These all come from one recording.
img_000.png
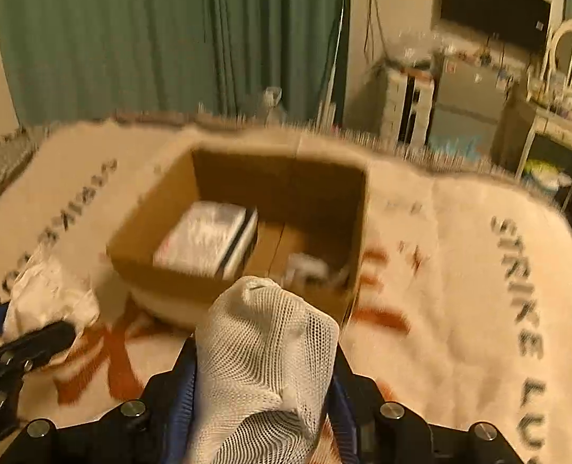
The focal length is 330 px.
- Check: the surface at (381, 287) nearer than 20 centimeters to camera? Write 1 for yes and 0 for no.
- 0
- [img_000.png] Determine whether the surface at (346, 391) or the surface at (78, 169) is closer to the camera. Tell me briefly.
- The surface at (346, 391), by the look of it.
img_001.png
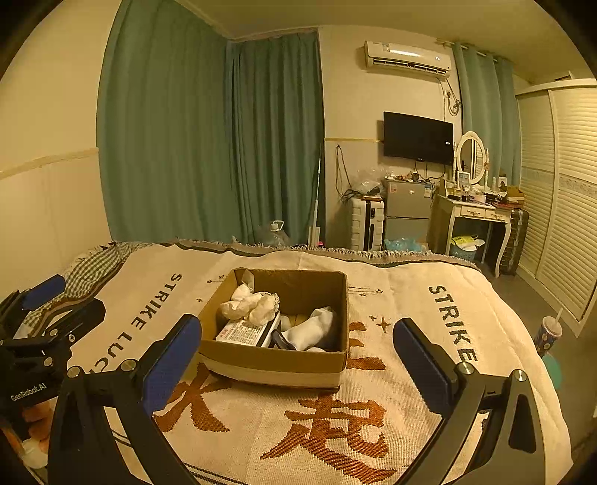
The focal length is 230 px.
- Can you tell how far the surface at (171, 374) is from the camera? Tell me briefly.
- 7.3 centimeters or so.
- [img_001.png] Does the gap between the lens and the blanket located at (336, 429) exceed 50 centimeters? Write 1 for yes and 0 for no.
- 0
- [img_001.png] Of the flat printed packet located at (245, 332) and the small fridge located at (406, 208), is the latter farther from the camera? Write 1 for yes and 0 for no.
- 1
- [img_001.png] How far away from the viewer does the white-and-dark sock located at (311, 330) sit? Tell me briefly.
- Somewhere near 32.8 centimeters.
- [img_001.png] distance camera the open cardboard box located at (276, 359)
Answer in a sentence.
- It's about 26.6 centimeters away.
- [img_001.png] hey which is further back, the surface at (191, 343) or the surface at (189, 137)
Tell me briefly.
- Looks like the surface at (189, 137).
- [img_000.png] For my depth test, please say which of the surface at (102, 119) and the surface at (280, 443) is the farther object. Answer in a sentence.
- The surface at (102, 119) sits farther back.
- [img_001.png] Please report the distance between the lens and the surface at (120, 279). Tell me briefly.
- Roughly 59.7 centimeters from the viewpoint.
